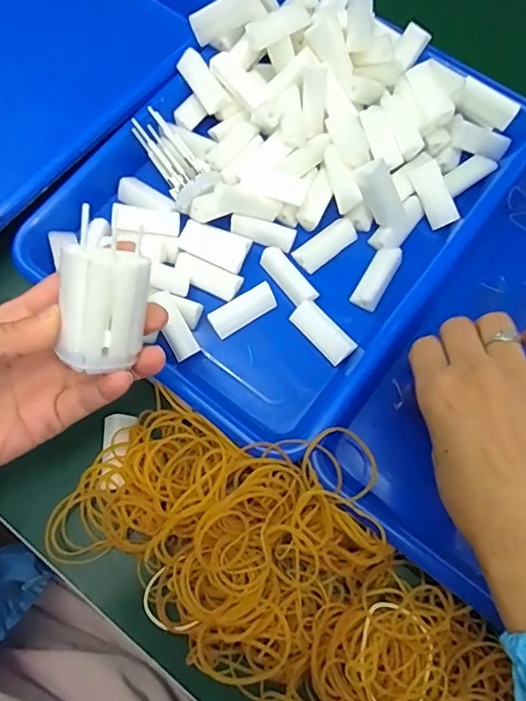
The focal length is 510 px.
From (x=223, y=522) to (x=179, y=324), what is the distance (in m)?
0.12

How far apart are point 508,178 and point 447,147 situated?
0.05m

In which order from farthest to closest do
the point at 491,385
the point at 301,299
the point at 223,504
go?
the point at 301,299
the point at 223,504
the point at 491,385

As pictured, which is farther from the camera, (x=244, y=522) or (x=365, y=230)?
(x=365, y=230)

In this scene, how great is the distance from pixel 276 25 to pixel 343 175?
126mm

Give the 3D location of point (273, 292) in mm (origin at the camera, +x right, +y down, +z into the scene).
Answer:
(7, -40, 350)

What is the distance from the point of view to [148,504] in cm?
29.2

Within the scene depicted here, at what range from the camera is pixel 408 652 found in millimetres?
269

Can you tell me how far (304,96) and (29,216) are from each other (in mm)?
212

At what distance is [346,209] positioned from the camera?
34.8cm

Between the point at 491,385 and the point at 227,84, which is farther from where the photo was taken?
the point at 227,84

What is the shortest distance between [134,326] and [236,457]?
9.7 centimetres

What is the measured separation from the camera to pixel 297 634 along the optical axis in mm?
263

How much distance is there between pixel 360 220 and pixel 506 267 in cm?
11.2

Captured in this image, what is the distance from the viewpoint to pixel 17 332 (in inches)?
9.06

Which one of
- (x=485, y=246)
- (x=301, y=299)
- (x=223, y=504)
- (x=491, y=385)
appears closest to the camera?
(x=491, y=385)

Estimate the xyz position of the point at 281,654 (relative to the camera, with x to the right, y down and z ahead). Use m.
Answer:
(0.010, 0.155, 0.261)

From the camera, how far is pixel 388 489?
1.047 ft

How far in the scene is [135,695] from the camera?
352mm

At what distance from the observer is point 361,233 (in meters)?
0.37

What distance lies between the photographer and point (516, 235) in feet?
1.24

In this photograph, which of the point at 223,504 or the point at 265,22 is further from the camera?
the point at 265,22

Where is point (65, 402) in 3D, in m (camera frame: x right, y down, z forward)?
(-0.102, 0.026, 0.261)
